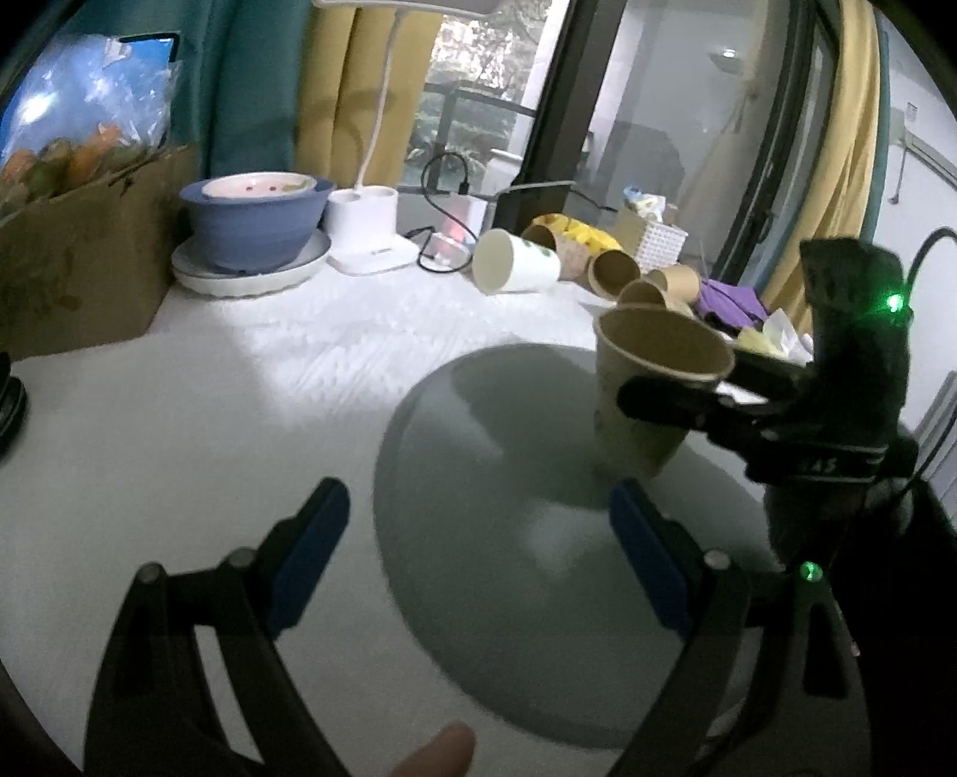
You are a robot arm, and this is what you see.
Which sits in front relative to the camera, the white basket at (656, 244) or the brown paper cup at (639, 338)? brown paper cup
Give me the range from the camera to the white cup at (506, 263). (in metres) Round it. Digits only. 0.36
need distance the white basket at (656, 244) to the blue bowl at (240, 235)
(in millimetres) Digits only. 558
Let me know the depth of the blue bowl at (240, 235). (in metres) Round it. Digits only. 0.25
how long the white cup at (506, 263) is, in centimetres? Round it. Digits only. 10
